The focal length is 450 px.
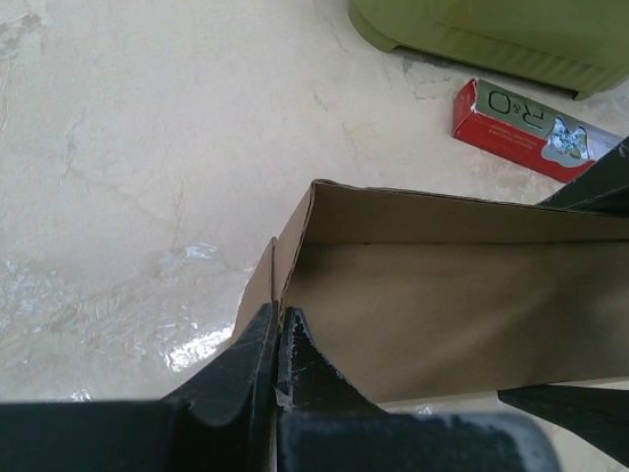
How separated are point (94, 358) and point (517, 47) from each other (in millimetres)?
473

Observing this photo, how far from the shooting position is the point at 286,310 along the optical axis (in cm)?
13.8

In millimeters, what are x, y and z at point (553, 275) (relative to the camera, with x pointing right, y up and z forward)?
(98, -16, 182)

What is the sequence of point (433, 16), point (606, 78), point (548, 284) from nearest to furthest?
1. point (548, 284)
2. point (433, 16)
3. point (606, 78)

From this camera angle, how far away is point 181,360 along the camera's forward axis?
31.4 cm

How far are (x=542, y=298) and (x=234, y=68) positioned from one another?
345mm

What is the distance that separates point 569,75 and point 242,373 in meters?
0.533

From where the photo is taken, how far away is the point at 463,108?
1.472 ft

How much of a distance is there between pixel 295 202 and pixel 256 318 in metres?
0.262

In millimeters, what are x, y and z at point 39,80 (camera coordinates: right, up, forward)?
(-228, 129, 362)

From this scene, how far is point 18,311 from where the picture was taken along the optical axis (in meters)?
0.297

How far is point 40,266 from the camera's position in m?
0.311

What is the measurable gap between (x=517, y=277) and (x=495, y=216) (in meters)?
0.038

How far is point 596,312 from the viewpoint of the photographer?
0.591 ft

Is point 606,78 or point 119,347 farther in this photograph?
point 606,78

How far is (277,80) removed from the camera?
16.80 inches

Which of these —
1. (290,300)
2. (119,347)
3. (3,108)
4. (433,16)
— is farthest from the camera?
(433,16)

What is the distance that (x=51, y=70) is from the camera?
0.368 metres

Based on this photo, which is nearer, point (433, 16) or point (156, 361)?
point (156, 361)

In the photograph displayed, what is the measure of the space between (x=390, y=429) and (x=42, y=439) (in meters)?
0.025

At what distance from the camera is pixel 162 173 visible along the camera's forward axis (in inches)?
14.21

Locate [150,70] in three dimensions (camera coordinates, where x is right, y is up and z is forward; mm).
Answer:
(-146, 148, 394)

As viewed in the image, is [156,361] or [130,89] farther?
[130,89]
